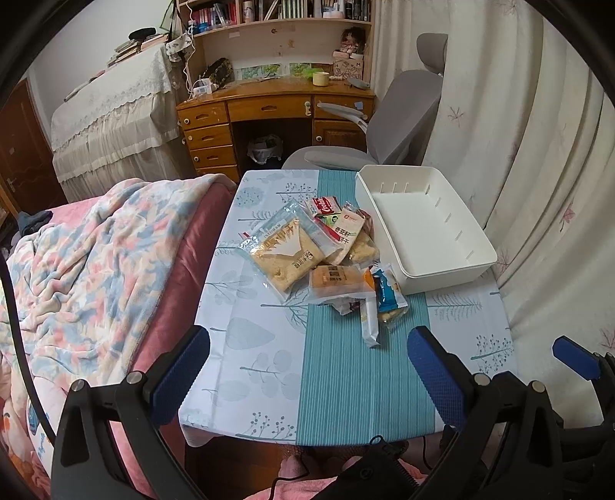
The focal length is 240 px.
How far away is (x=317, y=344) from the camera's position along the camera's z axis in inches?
14.89

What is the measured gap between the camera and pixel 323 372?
0.35m

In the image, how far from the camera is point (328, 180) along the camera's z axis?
0.63 m

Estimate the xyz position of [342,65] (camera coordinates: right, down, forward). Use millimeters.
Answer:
(242, -1298, 1162)

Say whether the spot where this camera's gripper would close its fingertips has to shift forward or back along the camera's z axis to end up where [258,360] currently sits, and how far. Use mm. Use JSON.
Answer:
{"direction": "forward", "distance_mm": 231}

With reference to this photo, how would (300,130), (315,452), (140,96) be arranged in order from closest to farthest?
1. (315,452)
2. (140,96)
3. (300,130)

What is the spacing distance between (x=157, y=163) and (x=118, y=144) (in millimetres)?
366

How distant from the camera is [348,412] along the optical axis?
1.020 ft

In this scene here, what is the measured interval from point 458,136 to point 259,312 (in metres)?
0.70

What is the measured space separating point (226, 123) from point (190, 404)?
1.41 meters

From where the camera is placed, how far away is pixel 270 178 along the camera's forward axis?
63.9 centimetres

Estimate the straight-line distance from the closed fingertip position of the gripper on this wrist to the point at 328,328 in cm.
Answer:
27.9

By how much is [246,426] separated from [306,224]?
37.2cm

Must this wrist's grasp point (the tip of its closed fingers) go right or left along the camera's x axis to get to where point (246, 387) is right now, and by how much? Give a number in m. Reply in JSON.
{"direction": "left", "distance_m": 0.095}

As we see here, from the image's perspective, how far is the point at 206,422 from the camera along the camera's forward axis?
11.57 inches

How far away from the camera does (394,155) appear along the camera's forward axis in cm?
70.5

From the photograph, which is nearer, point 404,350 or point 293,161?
point 404,350

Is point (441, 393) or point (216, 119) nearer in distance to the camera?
point (441, 393)

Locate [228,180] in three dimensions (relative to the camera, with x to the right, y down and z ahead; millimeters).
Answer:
(-330, -345, 933)

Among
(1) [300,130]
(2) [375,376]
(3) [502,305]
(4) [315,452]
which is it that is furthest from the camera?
(1) [300,130]

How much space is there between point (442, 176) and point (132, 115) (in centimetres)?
169.2

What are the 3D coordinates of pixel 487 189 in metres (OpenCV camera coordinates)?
(0.457, -0.182, 0.448)

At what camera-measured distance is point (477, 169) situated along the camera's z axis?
493 mm

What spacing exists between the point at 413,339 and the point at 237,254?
436 millimetres

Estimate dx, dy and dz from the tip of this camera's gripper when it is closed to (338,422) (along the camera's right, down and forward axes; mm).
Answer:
(50, 213, 172)

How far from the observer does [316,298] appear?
34.6cm

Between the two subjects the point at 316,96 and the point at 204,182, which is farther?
the point at 316,96
